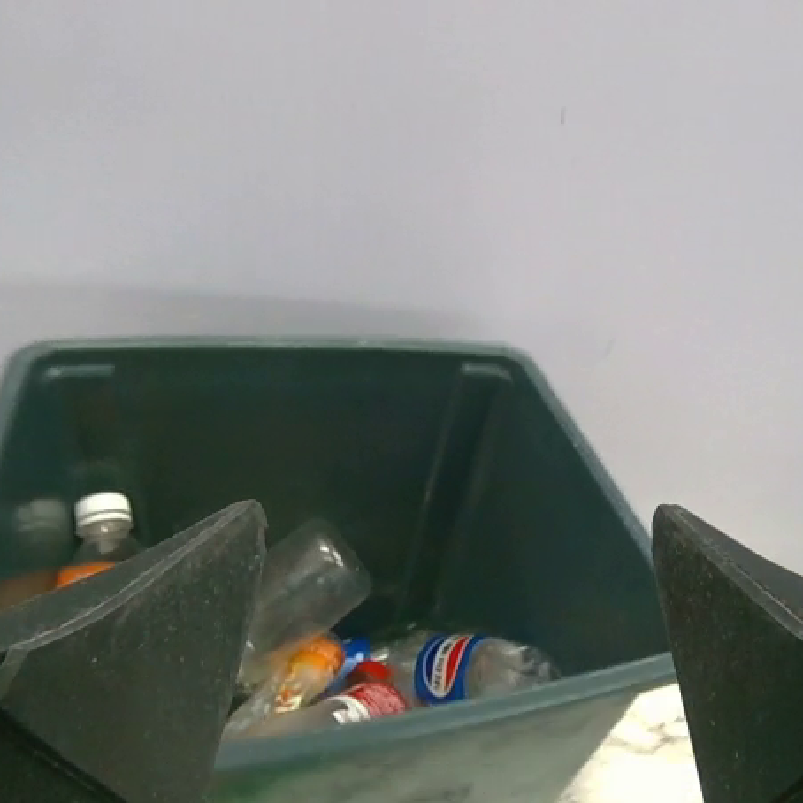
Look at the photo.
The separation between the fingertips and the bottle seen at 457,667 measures 32.8cm.
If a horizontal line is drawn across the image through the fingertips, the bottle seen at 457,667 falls below it.
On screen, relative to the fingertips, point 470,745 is lower.
